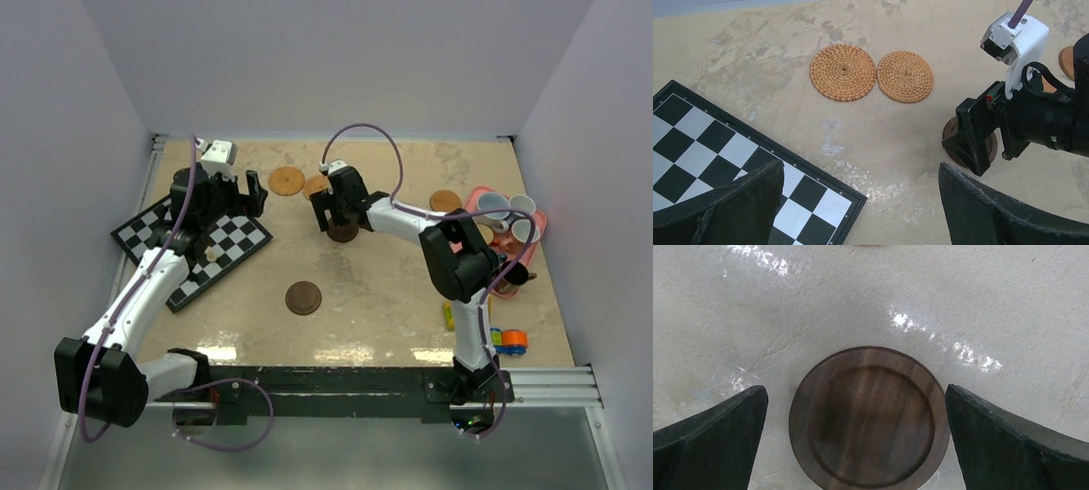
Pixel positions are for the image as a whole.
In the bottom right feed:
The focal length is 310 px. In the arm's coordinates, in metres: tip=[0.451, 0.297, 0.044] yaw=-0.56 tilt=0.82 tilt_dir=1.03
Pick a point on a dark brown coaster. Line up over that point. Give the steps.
Dark brown coaster: pixel (869, 424)
Going straight down, the gripper lands at: (856, 385)
Gap right in the image ≈ 0.008 m
Gap up in the image ≈ -0.022 m
Image right, in the arm's axes = (cos(yaw), sin(yaw)) = (cos(-0.56), sin(-0.56)) = (0.847, -0.531)
Image up, in the arm's axes = (-sin(yaw), cos(yaw)) = (0.531, 0.847)
Move = gap right × image right + gap up × image up = 0.008 × (0.847, -0.531) + (-0.022) × (0.531, 0.847) = (-0.005, -0.023) m
New position = tip + move = (0.451, 0.297) + (-0.005, -0.023) = (0.446, 0.274) m
Length of the move = √((-0.005)² + (-0.023)²) = 0.024 m
Lined up before moving (within 0.02 m)? 0.024 ≥ 0.02, so no
